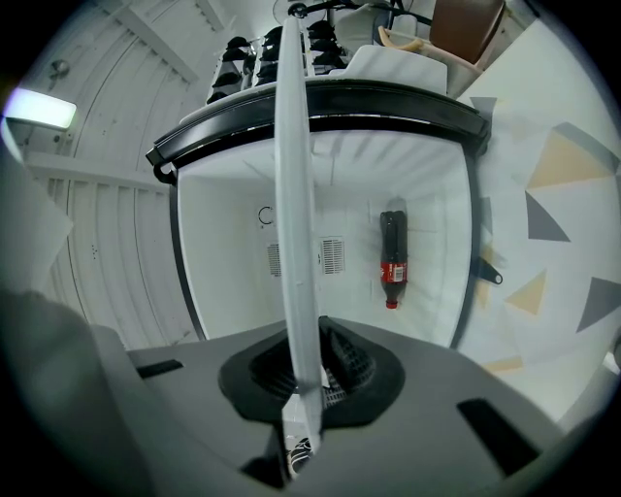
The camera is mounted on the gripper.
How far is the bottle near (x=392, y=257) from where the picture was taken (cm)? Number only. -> 30.3
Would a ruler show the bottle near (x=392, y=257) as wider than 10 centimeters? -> No
